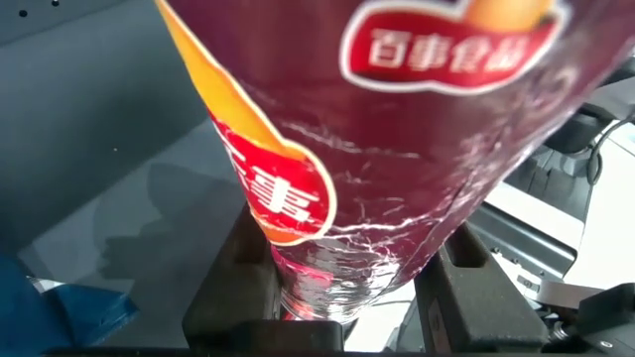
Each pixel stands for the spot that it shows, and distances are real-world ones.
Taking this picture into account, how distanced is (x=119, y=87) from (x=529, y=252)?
49.7 centimetres

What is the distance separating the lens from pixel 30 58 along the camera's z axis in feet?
0.82

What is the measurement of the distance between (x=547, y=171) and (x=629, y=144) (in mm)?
181

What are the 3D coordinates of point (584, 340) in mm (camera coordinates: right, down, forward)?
(243, 143, 290)

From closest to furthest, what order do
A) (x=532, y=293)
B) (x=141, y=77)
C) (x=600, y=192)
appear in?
(x=141, y=77)
(x=532, y=293)
(x=600, y=192)

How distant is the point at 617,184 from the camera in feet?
1.60

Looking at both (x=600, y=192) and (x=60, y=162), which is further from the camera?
(x=600, y=192)

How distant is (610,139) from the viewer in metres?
0.53

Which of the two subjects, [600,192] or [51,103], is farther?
[600,192]

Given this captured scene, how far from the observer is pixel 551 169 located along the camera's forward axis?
489 millimetres

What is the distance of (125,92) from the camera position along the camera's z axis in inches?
10.39

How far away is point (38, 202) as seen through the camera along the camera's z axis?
0.21 meters

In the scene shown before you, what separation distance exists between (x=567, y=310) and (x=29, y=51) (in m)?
0.56

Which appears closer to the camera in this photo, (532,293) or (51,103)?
(51,103)

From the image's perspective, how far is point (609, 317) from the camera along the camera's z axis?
0.877ft

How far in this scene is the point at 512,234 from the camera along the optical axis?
432 mm

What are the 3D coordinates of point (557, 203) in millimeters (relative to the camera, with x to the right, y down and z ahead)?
(341, 30, 455)

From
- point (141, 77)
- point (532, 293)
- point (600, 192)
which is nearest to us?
point (141, 77)

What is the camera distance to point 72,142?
0.757ft

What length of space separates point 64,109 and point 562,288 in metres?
0.52

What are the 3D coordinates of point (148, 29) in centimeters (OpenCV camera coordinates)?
(-15.7, -14.3, 29.9)

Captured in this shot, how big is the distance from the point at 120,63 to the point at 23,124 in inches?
3.43
